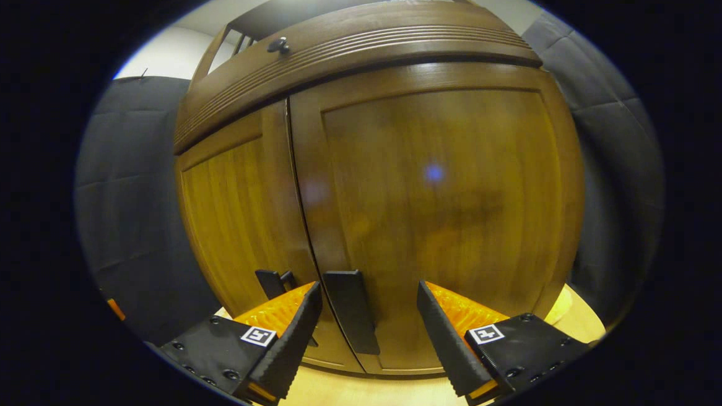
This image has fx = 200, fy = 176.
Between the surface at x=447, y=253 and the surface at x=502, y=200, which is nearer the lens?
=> the surface at x=502, y=200
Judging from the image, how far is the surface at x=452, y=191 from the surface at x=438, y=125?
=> about 6.1 cm
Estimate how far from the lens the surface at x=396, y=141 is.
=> about 14.8 cm
